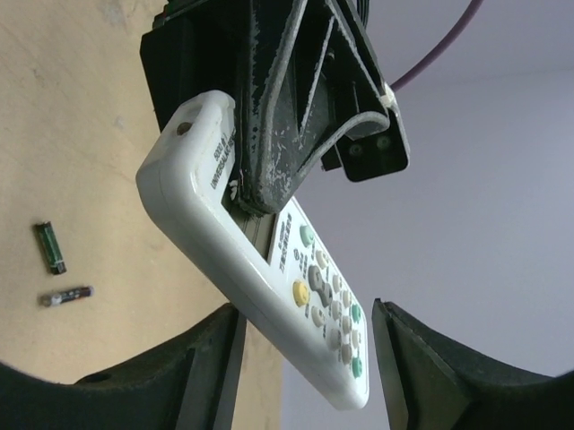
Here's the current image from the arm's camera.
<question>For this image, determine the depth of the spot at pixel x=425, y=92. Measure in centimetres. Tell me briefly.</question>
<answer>Roughly 89.3 cm from the viewpoint.</answer>
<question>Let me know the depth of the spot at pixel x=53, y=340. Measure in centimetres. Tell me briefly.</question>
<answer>I'd estimate 31.8 cm.</answer>
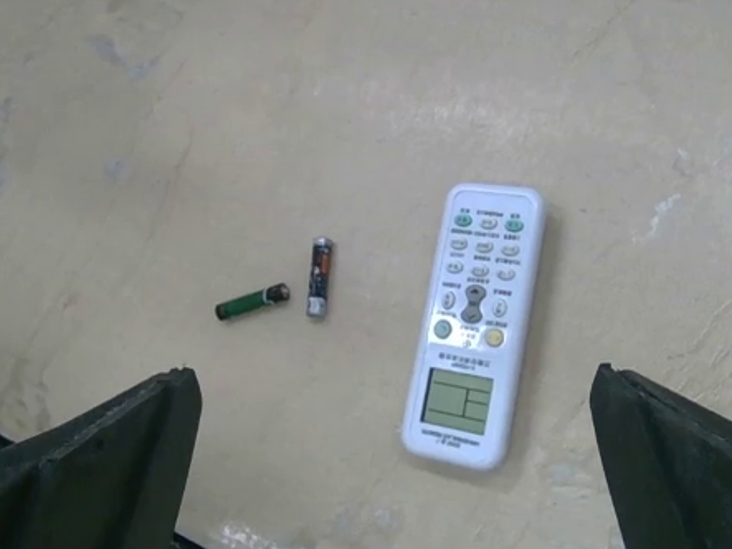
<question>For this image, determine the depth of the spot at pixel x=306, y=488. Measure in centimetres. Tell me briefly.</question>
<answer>Roughly 37.1 cm from the viewpoint.</answer>
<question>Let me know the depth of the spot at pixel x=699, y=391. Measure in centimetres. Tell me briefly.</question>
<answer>I'd estimate 30.7 cm.</answer>
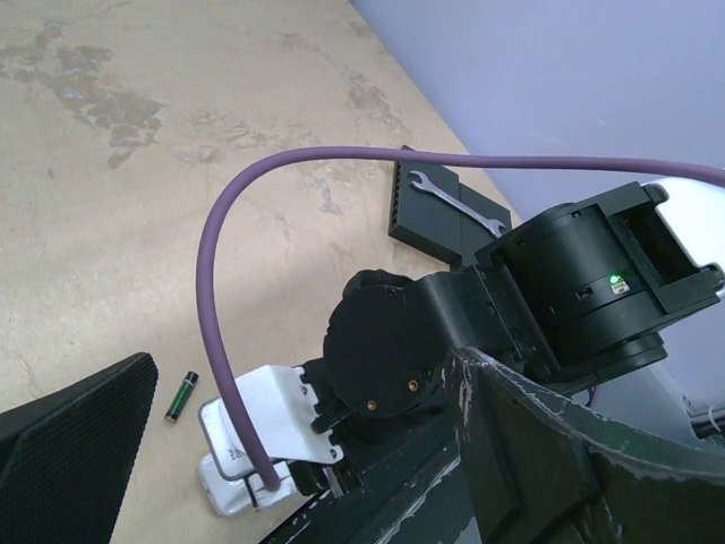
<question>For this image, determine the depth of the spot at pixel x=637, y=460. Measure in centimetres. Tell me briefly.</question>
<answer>Roughly 6.9 cm from the viewpoint.</answer>
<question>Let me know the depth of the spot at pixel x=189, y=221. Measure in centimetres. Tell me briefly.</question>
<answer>I'd estimate 48.3 cm.</answer>
